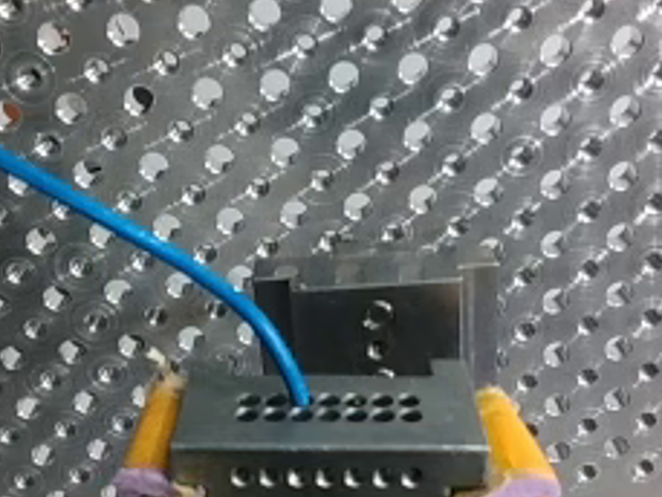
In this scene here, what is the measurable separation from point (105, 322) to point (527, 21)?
16.1 centimetres

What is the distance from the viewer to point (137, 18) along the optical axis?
247 mm

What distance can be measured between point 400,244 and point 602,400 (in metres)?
0.092

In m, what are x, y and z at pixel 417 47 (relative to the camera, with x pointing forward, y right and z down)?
(0.251, 0.025, -0.057)

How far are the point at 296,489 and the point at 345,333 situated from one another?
3.5cm

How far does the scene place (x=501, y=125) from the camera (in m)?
0.260

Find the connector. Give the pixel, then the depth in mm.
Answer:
[328, 411], 133 mm

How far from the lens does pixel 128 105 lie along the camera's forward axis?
0.842ft

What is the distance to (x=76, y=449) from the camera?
0.304 m

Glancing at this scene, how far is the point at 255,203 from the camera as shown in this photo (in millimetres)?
269

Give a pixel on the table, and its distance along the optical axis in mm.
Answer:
[643,131], 262 mm

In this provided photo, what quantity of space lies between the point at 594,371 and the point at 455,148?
0.307 ft

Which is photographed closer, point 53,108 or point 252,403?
point 252,403

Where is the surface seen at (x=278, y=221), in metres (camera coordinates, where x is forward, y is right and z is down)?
(0.271, -0.016, -0.009)

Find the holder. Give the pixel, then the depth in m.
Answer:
[374, 319], 0.153 m

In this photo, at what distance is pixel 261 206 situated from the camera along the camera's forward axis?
10.60 inches

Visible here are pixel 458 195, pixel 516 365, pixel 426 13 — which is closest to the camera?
pixel 426 13

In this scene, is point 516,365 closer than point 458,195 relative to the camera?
No

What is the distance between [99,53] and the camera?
9.86 inches

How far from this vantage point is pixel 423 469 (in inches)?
4.95
